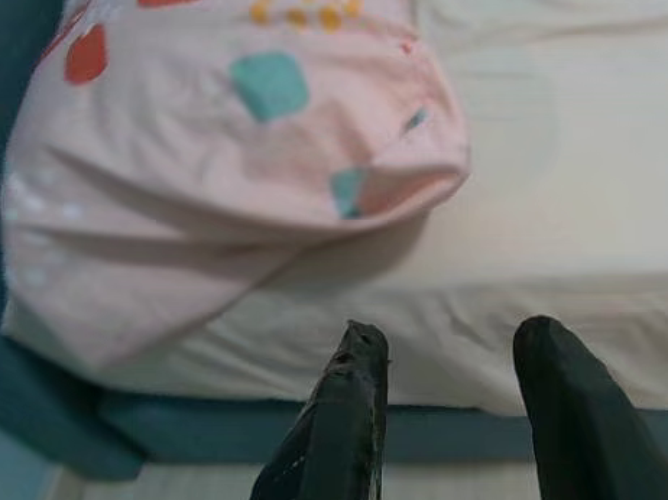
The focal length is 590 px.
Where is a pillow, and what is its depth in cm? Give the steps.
Position in the image: (237, 107)
Edges: (7, 156), (467, 156)
Apparent size = 467 - 7 = 460 px
Real size ≈ 34.9 cm
Depth = focal length × real size / apparent size = 590 × 34.9 / 460 = 44.8 cm
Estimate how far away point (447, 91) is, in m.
0.426
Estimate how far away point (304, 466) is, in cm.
6.8
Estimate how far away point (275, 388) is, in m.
0.563
